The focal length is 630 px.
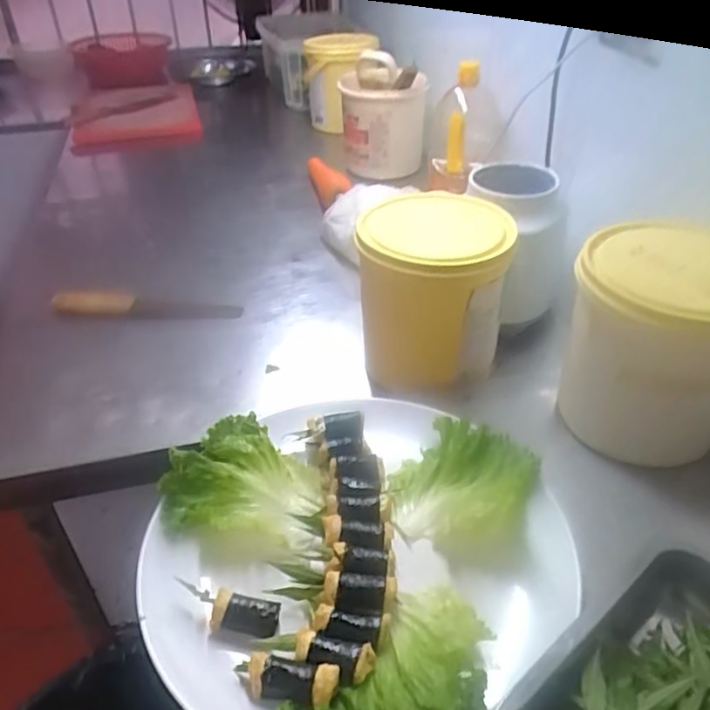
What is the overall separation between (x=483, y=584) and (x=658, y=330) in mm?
258

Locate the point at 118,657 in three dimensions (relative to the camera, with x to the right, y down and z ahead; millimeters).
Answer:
(-325, 415, 867)

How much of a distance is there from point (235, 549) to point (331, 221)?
63.3cm

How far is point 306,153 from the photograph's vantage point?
157.5 centimetres

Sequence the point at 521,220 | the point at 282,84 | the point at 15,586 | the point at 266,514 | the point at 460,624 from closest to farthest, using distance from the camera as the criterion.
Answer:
the point at 460,624 < the point at 266,514 < the point at 521,220 < the point at 15,586 < the point at 282,84

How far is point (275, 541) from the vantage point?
20.91 inches

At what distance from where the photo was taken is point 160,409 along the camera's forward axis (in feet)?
2.49

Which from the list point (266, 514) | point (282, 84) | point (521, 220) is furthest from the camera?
point (282, 84)

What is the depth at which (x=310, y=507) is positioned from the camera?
22.50 inches

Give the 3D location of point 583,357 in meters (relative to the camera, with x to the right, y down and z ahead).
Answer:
(0.222, 0.002, 0.616)

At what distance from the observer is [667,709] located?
0.39m

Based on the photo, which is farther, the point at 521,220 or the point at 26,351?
the point at 26,351

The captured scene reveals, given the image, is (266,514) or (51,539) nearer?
(266,514)

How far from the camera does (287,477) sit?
58.6 centimetres

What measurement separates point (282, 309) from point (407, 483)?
404 mm

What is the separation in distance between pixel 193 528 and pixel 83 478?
22.7 centimetres

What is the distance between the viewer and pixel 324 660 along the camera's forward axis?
440 mm

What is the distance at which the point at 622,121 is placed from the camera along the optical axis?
0.90 m

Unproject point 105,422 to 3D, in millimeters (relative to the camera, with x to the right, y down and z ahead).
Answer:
(-289, 78, 731)

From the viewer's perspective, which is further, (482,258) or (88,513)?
(88,513)

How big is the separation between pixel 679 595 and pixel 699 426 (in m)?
0.18

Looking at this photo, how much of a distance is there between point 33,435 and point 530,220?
0.62m

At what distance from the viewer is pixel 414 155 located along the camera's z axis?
1.29 m
